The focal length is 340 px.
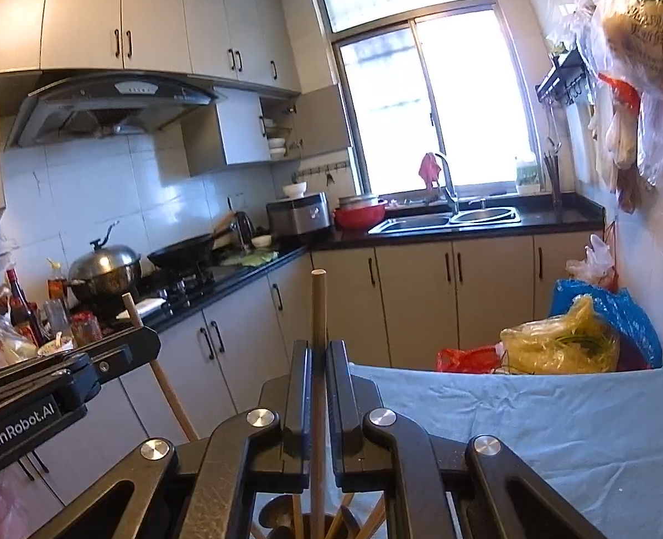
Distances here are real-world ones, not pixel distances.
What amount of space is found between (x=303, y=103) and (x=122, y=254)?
1566mm

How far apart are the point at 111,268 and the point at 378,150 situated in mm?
1725

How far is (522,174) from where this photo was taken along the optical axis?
1650mm

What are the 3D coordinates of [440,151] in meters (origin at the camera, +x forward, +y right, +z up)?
(1.874, 0.662, 0.696)

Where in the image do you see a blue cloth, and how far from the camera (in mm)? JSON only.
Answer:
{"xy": [568, 433], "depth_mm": 354}

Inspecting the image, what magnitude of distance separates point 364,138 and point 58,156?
5.887 ft

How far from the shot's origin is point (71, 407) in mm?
83

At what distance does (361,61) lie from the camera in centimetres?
195.1

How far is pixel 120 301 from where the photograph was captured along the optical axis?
1.024 meters

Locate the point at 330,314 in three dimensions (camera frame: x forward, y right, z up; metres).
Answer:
(1.830, -0.005, -0.244)

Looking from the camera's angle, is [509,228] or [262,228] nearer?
[509,228]

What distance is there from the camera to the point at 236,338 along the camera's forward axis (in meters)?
1.274

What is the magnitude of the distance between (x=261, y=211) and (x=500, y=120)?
1.643 meters

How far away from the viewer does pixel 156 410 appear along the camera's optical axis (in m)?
0.920

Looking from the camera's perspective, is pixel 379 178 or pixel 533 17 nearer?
pixel 533 17

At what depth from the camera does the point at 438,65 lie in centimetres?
171.0

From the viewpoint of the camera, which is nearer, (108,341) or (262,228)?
(108,341)

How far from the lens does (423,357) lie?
5.418 feet
